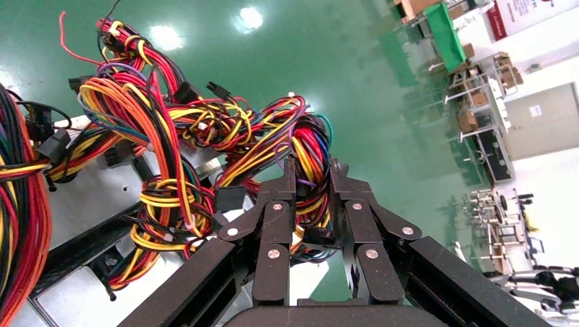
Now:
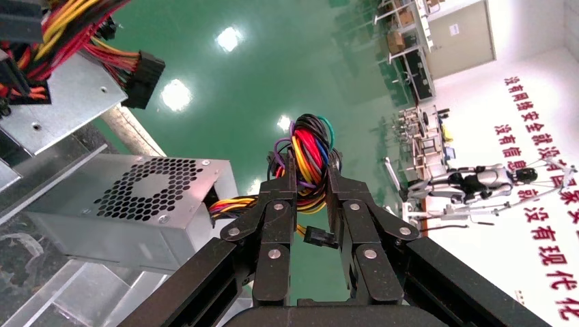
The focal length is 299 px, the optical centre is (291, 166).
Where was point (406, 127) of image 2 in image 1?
[480, 209]
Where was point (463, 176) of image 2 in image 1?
[557, 278]
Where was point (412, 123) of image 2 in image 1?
[487, 206]
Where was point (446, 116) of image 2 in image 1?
[529, 201]
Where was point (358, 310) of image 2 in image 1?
on the gripper
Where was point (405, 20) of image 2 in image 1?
[478, 100]
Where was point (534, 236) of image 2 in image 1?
out of view
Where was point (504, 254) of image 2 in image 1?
out of view
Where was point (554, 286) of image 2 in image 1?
out of view
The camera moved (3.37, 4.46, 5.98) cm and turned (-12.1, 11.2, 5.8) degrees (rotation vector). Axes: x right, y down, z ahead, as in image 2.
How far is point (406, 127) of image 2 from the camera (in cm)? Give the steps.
Same point in image 1: (480, 209)
Lens distortion: small
With the camera's turn undone = (480, 209) rotated by (12.1, -11.2, -5.8) degrees = (406, 130)
Shift in y = 130 - 127 = 3 px, too small to triangulate
Estimated depth ≈ 426.9 cm
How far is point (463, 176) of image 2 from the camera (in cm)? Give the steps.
Same point in image 1: (557, 278)
Lens distortion: small
With the camera's turn undone = (557, 278) rotated by (12.1, -11.2, -5.8) degrees = (464, 181)
Shift in y = 181 - 176 = 5 px, too small to triangulate
Estimated depth ≈ 300.6 cm
